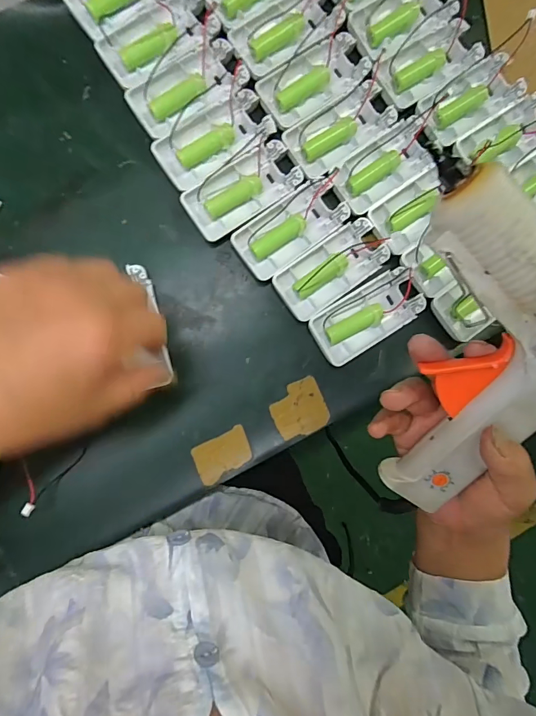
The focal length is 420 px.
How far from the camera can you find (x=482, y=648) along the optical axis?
312mm

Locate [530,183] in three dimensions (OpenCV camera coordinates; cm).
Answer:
(22.1, -14.7, 35.1)

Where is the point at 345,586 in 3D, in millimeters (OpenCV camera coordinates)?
(50, 147, 268)

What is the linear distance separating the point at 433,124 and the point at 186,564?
0.378 meters

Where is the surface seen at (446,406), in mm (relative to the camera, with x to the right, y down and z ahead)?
(111, 30, 258)

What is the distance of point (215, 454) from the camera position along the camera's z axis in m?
0.334

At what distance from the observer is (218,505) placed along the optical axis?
0.403 metres

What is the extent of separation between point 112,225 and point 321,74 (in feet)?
0.689

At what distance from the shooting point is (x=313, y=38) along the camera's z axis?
1.119 ft

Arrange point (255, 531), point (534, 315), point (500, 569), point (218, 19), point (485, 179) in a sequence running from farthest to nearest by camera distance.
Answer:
point (255, 531)
point (218, 19)
point (500, 569)
point (534, 315)
point (485, 179)

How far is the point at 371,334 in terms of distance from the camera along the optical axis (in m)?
0.340

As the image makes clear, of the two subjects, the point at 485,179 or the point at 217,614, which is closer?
the point at 485,179

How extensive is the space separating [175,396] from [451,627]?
273 millimetres

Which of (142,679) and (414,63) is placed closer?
(142,679)

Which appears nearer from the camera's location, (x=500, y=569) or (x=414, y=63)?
(x=500, y=569)

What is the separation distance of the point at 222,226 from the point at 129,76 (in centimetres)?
13.8

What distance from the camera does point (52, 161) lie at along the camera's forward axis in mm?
332

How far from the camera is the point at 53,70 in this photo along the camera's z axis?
333 mm

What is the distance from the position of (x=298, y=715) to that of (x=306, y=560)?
80 mm

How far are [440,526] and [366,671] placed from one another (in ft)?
0.379

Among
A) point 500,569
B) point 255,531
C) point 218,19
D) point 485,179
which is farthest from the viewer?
point 255,531

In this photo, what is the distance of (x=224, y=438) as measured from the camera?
33.6 centimetres

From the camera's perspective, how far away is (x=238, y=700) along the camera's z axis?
19.4cm
